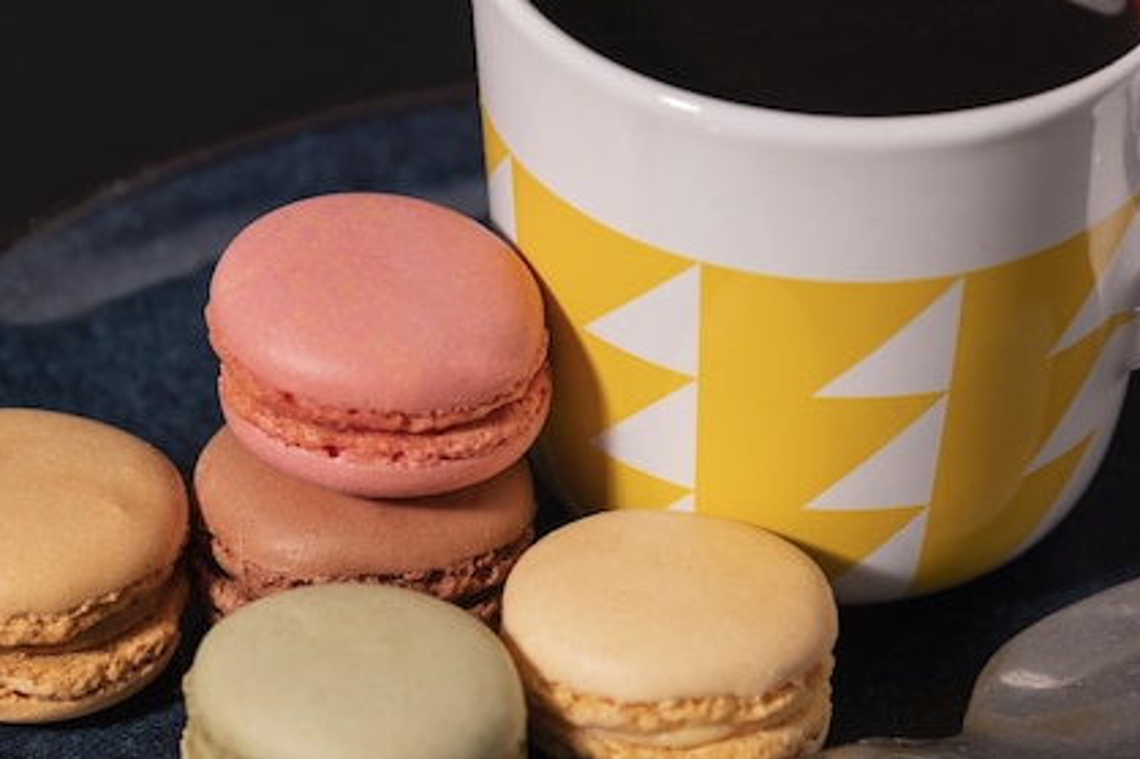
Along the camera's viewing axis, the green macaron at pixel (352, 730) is 500 mm out.
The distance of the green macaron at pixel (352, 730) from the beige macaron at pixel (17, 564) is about 58 mm.
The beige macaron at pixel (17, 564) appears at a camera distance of 530 mm.
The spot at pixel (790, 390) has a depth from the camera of 532 mm.
